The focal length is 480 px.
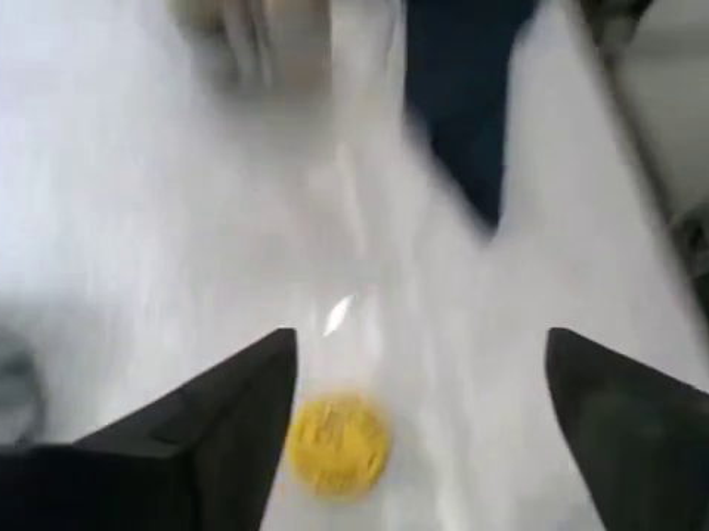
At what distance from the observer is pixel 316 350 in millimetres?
350

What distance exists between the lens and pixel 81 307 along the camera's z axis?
1.183 feet

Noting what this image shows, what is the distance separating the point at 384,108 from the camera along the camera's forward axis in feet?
1.40

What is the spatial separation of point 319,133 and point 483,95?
0.15 meters

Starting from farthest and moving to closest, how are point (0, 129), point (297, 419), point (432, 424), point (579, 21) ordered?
point (579, 21) > point (0, 129) > point (432, 424) > point (297, 419)

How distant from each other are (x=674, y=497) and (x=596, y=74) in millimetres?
479

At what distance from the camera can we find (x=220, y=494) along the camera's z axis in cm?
6.7

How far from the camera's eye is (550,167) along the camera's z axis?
16.07 inches

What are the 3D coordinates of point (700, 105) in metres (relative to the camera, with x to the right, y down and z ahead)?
(0.337, -0.156, 0.443)

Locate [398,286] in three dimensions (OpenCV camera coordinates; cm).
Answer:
(3.4, 1.7, 36.8)

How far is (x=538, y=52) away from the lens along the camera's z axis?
1.488 feet

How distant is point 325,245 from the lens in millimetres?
380

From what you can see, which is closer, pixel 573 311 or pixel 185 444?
pixel 185 444

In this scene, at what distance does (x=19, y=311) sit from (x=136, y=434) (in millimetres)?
367

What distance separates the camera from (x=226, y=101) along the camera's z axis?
429 millimetres

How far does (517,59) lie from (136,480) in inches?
19.36

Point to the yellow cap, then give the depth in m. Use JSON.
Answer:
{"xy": [337, 440], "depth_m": 0.219}

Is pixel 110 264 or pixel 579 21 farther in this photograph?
pixel 579 21
